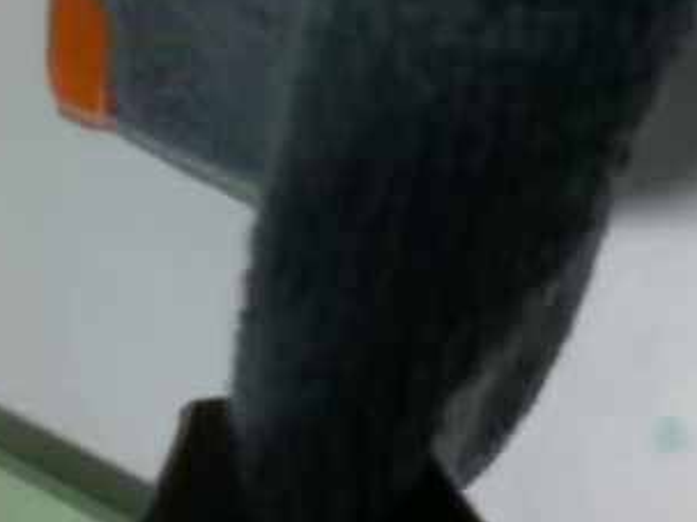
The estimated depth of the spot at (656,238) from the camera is 29.2 cm.
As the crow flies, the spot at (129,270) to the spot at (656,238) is 14.7 cm.
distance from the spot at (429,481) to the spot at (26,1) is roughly 28.8 cm
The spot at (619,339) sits 30.3 cm from the camera.
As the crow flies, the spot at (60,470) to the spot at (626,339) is 18.4 cm.
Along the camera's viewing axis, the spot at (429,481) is 10.6 cm out.
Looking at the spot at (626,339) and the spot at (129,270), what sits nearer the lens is the spot at (626,339).
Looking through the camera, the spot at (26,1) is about 36.5 cm away.
